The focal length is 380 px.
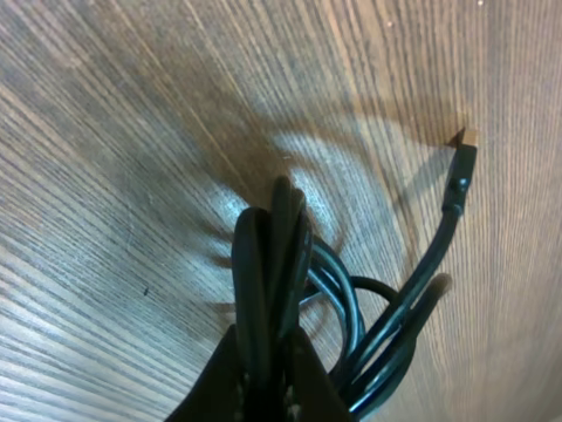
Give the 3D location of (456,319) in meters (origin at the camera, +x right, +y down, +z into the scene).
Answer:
(0.125, 0.078, 0.275)

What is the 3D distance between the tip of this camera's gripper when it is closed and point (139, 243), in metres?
0.065

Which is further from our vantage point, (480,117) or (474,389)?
(474,389)

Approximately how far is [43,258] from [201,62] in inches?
3.30

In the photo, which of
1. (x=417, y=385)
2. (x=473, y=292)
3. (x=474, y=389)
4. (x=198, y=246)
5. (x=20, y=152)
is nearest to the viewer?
(x=20, y=152)

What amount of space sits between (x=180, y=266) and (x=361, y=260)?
89 millimetres

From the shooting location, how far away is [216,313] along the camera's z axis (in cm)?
17.4

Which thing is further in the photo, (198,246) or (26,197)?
(198,246)

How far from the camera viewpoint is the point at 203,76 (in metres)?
0.107

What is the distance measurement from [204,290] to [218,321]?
0.025m

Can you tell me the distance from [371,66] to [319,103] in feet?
0.068

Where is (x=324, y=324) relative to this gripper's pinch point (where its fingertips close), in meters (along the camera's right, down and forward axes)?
(0.029, 0.030, 0.121)

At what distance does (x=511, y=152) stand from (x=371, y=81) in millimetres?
93

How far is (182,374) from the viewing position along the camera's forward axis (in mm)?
197

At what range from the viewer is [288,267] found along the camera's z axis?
0.099 m

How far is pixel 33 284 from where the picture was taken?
12.9 centimetres

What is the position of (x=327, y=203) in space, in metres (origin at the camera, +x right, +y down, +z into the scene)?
(0.019, -0.003, 0.156)

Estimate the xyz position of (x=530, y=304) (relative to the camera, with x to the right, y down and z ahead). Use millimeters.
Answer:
(201, 75, 310)

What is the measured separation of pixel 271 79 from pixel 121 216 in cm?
6.6

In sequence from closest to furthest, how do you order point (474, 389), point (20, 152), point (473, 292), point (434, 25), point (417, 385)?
1. point (20, 152)
2. point (434, 25)
3. point (473, 292)
4. point (417, 385)
5. point (474, 389)

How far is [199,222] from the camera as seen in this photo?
0.454 ft

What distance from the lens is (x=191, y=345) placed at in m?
0.184

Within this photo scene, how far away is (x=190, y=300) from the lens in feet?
0.535

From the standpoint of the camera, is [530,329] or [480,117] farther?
[530,329]

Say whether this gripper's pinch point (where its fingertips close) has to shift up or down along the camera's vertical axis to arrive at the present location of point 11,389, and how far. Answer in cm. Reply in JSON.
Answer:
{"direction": "down", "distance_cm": 4.3}

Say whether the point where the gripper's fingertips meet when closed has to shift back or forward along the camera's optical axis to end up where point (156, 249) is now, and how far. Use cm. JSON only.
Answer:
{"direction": "forward", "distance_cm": 4.4}

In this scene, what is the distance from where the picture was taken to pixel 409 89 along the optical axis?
0.135 meters
